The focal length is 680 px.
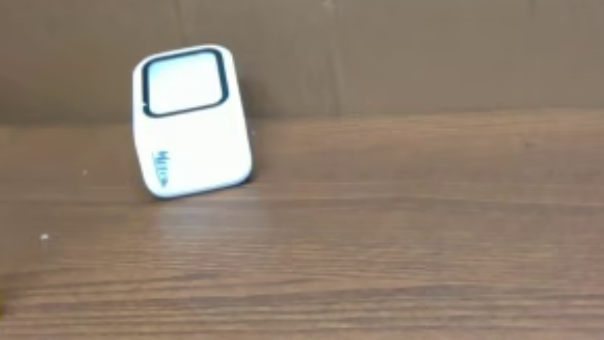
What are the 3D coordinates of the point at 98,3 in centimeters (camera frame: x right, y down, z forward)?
(-20.8, -17.1, 67.6)

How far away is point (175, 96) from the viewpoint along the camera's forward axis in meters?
0.559

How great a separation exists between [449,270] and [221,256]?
0.506ft

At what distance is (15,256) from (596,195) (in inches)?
16.66

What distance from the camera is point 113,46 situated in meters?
0.697

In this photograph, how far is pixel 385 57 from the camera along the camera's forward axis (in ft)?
2.024

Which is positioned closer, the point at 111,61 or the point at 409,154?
the point at 409,154

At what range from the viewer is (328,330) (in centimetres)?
38.5

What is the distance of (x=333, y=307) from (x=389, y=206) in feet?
0.380

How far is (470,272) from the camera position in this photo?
412mm

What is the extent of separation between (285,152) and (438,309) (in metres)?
0.249

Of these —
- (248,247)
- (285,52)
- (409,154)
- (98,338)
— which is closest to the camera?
(98,338)

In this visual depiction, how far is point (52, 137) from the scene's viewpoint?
0.715m

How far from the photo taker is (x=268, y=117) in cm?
68.0

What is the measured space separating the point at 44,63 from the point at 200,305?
43.2cm

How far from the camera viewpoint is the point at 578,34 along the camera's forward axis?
0.559 m

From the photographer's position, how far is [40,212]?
22.20 inches

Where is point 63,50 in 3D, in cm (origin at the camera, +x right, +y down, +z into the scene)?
(-25.8, -12.9, 71.6)

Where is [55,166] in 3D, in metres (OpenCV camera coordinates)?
(-0.239, -0.003, 0.645)

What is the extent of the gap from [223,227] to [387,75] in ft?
0.743

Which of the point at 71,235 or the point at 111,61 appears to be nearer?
the point at 71,235

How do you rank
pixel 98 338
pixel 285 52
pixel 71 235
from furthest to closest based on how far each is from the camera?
pixel 285 52, pixel 71 235, pixel 98 338
